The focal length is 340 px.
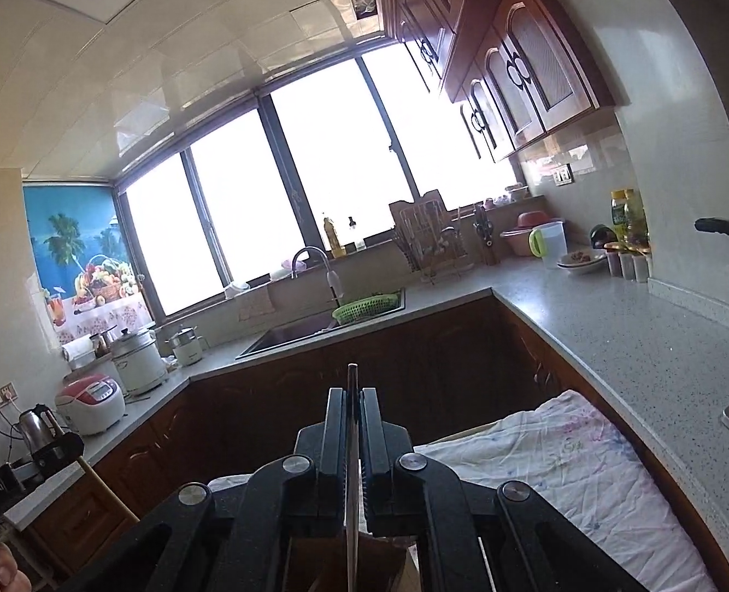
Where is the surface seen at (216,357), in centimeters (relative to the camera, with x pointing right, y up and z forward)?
(-76.7, -31.9, 161.4)

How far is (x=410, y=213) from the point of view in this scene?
4.965 feet

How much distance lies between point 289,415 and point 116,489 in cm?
82.8

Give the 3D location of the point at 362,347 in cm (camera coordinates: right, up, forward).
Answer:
(-0.9, -20.1, 130.3)

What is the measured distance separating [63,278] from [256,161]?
1.419 m

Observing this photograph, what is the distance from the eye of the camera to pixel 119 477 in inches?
32.98

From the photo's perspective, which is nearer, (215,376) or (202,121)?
(215,376)

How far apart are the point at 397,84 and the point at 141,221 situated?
2019 mm

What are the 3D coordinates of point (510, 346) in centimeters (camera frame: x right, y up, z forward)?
(53.0, -17.8, 113.3)

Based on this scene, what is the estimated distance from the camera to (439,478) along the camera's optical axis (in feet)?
0.222

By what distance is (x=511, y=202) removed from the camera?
1617mm

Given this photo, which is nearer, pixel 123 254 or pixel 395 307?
pixel 395 307

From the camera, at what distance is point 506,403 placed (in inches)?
50.08

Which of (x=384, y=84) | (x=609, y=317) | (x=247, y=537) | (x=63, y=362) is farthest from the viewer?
(x=384, y=84)

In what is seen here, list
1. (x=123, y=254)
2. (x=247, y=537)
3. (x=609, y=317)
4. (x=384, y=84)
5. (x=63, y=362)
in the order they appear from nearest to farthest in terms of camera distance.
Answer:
(x=247, y=537), (x=609, y=317), (x=63, y=362), (x=384, y=84), (x=123, y=254)

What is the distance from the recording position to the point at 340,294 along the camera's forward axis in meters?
1.675

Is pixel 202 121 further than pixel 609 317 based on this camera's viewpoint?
Yes

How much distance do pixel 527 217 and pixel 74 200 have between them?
2.704 m

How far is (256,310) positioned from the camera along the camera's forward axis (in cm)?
188.9

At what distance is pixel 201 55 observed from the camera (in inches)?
47.45

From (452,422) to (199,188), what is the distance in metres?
2.062

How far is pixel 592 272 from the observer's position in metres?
0.913

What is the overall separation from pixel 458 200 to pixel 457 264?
19.17 inches
